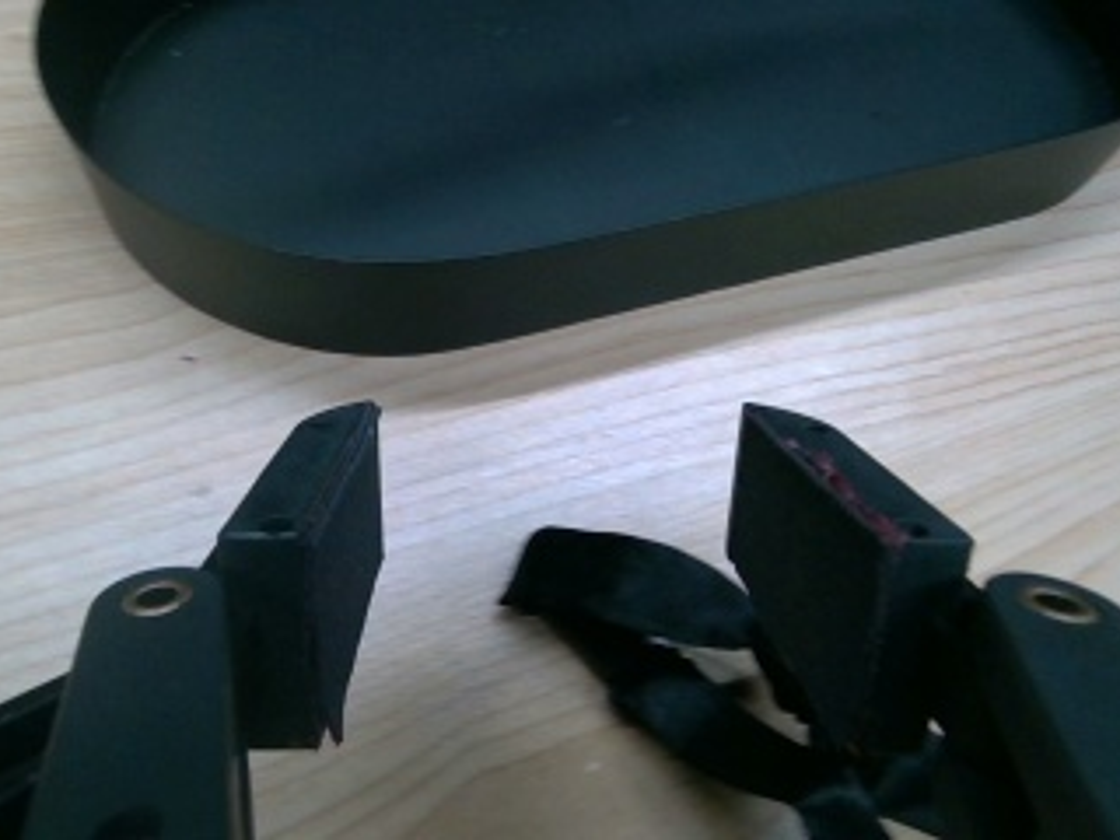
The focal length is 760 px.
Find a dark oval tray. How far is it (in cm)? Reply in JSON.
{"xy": [586, 264], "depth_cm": 15.1}
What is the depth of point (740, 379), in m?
0.17
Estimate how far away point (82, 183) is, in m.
0.18
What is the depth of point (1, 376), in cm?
15.4
